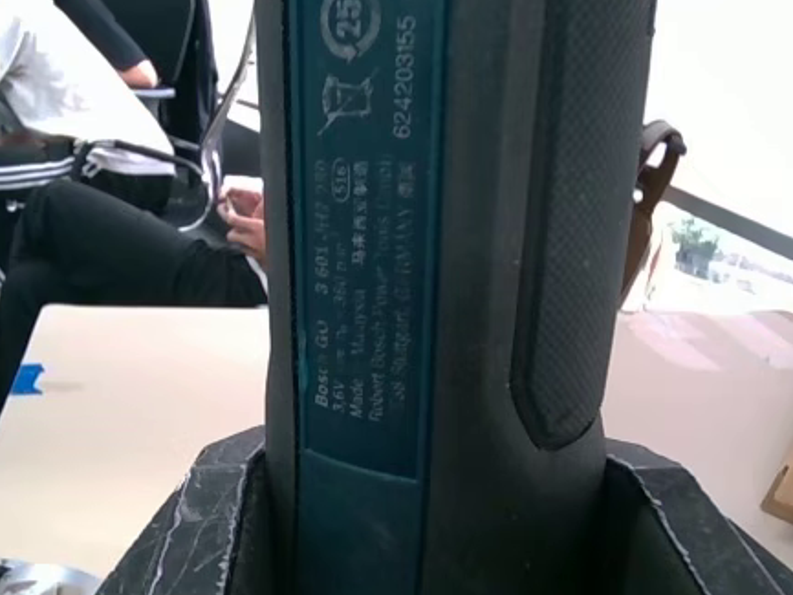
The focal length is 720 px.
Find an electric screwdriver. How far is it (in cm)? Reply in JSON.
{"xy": [447, 207], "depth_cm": 5.9}
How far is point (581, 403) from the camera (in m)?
0.068
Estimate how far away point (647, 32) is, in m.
0.062
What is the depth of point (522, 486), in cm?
6.8
